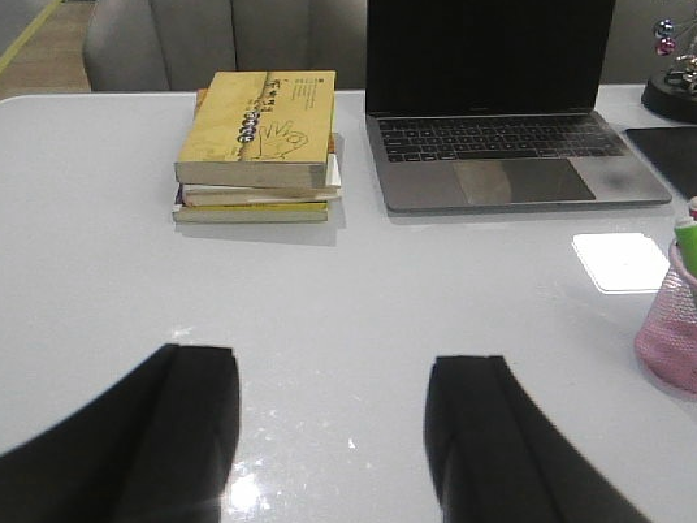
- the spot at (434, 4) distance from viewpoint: 0.74 m
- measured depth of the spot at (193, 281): 0.57 m
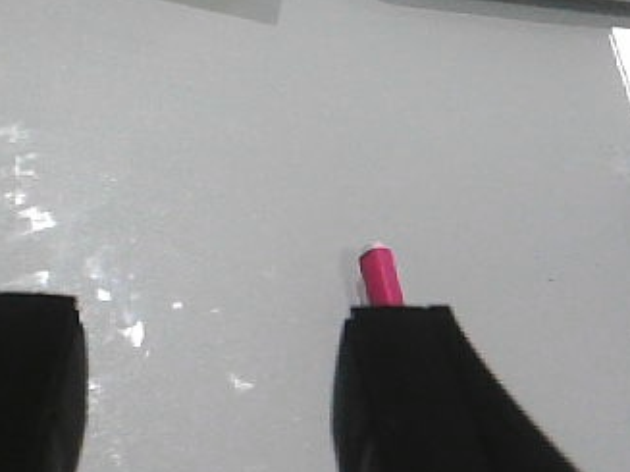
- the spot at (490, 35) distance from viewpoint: 0.56 m
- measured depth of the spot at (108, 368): 0.39 m
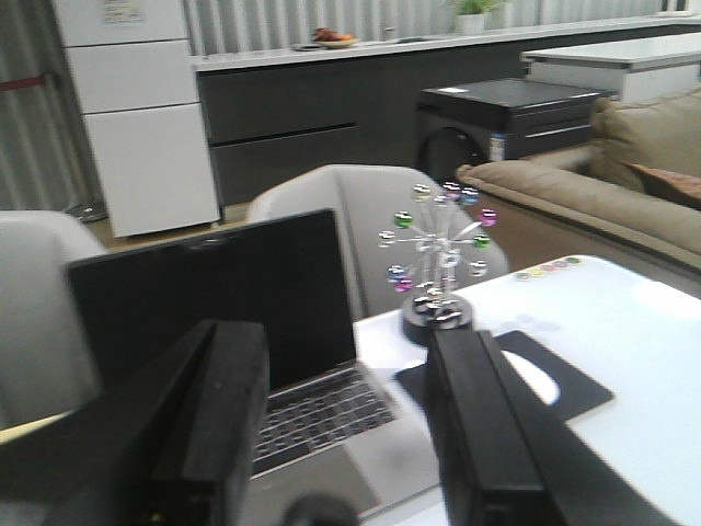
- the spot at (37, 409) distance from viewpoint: 0.90 m
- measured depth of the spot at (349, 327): 0.68 m
